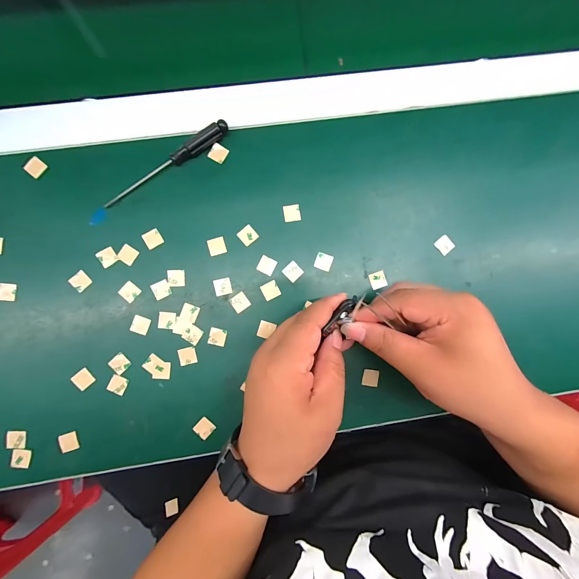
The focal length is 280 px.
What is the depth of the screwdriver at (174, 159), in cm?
25.9
